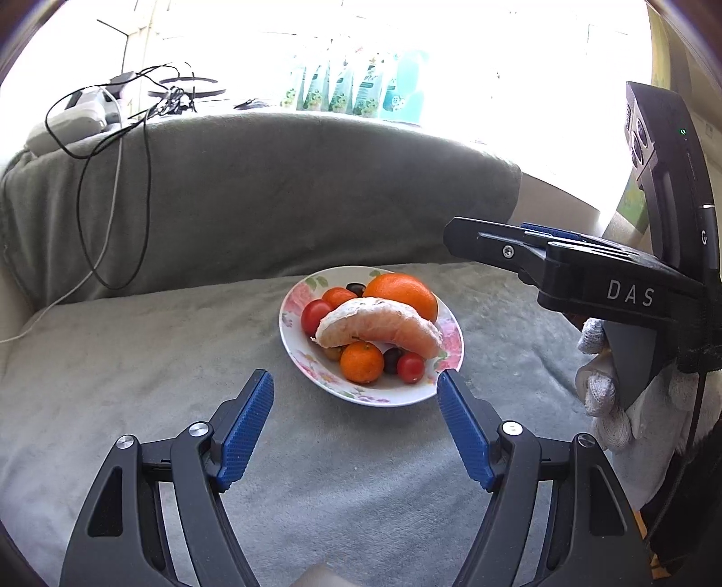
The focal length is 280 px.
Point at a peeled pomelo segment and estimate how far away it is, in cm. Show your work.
Location: (362, 319)
Endpoints: (322, 319), (440, 332)
Size in pixels = sqrt((440 - 322)^2 + (332 - 319)^2) = 119 px
Real size ≈ 10.2 cm
Depth = focal length * real size / size in pixels = 280 * 10.2 / 119 = 24.0 cm
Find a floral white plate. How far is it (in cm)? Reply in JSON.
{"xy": [389, 392], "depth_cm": 21.7}
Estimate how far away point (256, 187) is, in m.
0.274
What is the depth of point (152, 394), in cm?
18.3
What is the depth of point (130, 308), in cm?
24.2
